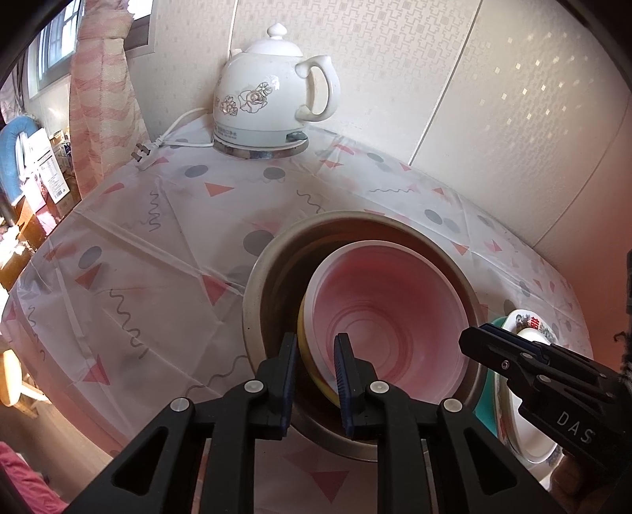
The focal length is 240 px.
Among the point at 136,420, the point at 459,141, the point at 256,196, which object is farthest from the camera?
the point at 459,141

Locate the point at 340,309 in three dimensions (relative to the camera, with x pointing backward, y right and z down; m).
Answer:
(-0.178, 0.019, 0.024)

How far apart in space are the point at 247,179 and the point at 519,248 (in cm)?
49.4

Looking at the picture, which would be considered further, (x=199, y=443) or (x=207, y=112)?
(x=207, y=112)

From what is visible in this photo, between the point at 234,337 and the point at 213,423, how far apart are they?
0.103m

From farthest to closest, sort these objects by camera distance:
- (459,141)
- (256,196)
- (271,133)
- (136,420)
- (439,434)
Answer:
1. (459,141)
2. (271,133)
3. (256,196)
4. (136,420)
5. (439,434)

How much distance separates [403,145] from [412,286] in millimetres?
335

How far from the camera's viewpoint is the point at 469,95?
256 millimetres

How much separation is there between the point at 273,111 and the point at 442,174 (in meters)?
0.331

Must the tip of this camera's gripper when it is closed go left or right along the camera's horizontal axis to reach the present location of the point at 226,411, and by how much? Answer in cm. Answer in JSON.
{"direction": "left", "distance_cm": 2.7}

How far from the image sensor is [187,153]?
0.923 ft

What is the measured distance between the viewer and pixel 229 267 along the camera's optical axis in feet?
0.635

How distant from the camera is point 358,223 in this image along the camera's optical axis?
0.601 ft

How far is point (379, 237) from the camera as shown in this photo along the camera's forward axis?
0.189 meters

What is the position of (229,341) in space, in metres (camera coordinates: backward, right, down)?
(-0.160, -0.060, 0.046)

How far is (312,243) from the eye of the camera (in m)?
0.170

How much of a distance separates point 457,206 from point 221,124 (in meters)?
0.394

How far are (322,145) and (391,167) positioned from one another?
12.0 centimetres

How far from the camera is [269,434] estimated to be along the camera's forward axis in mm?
65

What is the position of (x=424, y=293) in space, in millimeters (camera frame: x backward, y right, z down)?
(-167, 81, 12)

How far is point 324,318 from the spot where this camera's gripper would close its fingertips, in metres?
0.041

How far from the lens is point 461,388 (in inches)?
4.98

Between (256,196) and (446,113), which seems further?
(446,113)

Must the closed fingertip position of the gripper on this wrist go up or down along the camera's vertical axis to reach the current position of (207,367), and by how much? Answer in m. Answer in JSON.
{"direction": "down", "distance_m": 0.027}

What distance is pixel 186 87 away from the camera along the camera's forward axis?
13.83 inches

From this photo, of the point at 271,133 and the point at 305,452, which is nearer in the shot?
the point at 305,452

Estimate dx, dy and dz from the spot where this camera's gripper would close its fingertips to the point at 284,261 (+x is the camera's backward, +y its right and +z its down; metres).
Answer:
(-0.023, -0.019, -0.044)
